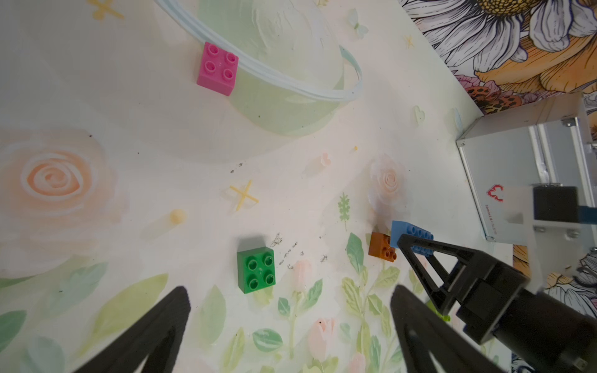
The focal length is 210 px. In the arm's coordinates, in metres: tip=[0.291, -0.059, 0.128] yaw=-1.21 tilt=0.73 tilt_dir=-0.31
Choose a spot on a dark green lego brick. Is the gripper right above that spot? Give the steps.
Dark green lego brick: at (256, 262)
Spot straight below the gripper: (230, 245)
Offset right in the image ≈ 0.019 m
Offset up in the image ≈ -0.012 m
Image right, in the arm's axes = (cos(yaw), sin(yaw)) = (cos(-1.21), sin(-1.21)) = (0.353, -0.936)
Image up, in the arm's axes = (-sin(yaw), cos(yaw)) = (0.936, 0.353)
Move = offset right * image right + offset up * image up = 0.019 * (0.353, -0.936) + (-0.012) * (0.936, 0.353) = (-0.005, -0.022) m
Target = tip + move = (0.291, -0.059) + (-0.005, -0.022) = (0.286, -0.081) m
Length of the move = sqrt((-0.005)^2 + (-0.022)^2) = 0.023 m
Lined up (within 0.02 m)? 0.023 >= 0.02, so no
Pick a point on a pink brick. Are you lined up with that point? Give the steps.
Pink brick: at (216, 78)
Spot straight below the gripper: (230, 245)
Offset right in the image ≈ -0.019 m
Offset up in the image ≈ 0.146 m
Image right, in the arm's axes = (cos(yaw), sin(yaw)) = (cos(-1.21), sin(-1.21)) = (0.353, -0.936)
Image up, in the arm's axes = (-sin(yaw), cos(yaw)) = (0.936, 0.353)
Move = offset right * image right + offset up * image up = -0.019 * (0.353, -0.936) + 0.146 * (0.936, 0.353) = (0.130, 0.069) m
Target = tip + move = (0.291, -0.059) + (0.130, 0.069) = (0.421, 0.010) m
Length of the move = sqrt(0.130^2 + 0.069^2) = 0.147 m
Lined up (within 0.02 m)? 0.147 >= 0.02, so no
